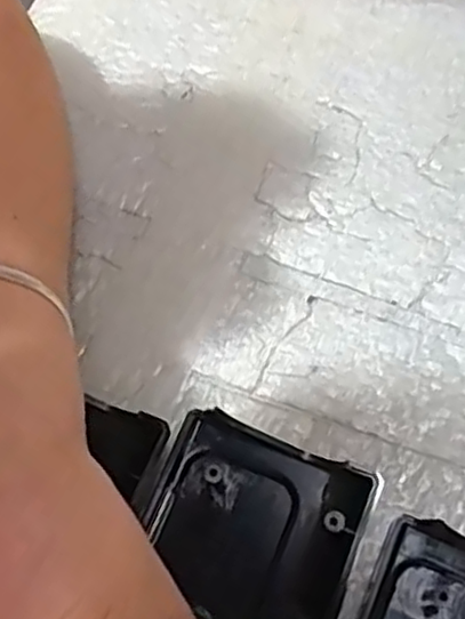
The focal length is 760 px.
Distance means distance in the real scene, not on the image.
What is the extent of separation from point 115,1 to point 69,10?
0.85 inches

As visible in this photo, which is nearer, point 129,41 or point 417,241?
point 417,241

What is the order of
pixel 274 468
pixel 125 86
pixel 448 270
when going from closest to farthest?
pixel 274 468 → pixel 448 270 → pixel 125 86

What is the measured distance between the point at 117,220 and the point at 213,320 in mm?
59

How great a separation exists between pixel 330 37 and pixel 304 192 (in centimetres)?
7.9

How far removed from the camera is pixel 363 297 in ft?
0.922

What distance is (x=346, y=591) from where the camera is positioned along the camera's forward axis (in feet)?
0.802

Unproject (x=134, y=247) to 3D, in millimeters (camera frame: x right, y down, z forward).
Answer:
(-39, -25, 300)

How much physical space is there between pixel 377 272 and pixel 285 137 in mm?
71

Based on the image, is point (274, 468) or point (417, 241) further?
point (417, 241)

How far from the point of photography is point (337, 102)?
31.4 cm

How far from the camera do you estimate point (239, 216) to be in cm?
29.8

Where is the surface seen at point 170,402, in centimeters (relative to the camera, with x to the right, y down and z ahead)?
(-2.2, 3.3, 27.4)

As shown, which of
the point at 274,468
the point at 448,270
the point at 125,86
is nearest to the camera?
the point at 274,468

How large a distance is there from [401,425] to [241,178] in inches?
4.48

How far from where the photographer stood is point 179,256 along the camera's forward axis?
0.969ft

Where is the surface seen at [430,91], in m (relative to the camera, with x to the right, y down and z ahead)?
(0.082, -0.091, 0.312)

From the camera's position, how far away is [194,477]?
261 mm

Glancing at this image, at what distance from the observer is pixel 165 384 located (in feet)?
0.913

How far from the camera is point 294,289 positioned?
0.938 feet

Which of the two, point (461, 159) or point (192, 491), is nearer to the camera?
point (192, 491)

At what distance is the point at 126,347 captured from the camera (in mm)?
285

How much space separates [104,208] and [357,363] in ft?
0.389
